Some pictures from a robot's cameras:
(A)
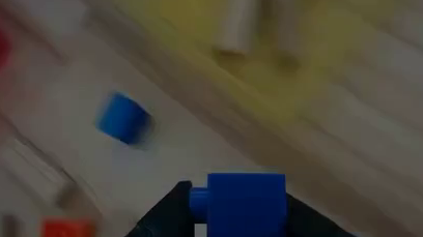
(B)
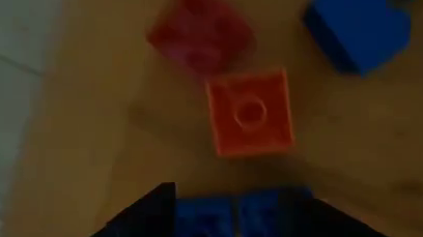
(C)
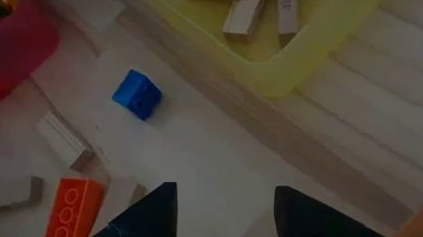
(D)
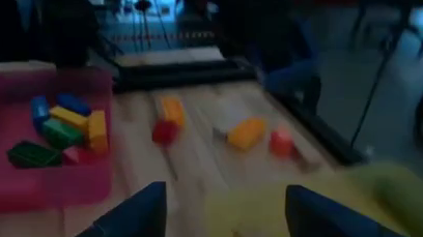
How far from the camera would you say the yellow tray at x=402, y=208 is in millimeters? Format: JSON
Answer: {"result_mm": 407}
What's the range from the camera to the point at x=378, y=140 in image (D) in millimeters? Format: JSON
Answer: {"result_mm": 2148}
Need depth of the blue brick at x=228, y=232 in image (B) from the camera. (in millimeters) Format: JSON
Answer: {"result_mm": 147}
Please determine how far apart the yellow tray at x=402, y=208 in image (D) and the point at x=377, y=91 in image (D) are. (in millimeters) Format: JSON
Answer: {"result_mm": 2564}
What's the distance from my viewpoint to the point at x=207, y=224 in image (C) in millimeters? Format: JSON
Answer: {"result_mm": 252}
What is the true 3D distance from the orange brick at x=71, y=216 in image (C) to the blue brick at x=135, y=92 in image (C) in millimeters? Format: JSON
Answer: {"result_mm": 116}
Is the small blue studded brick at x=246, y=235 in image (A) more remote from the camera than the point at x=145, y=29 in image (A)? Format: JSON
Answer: {"result": false}
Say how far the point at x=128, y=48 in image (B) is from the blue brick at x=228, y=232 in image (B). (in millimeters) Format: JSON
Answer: {"result_mm": 98}
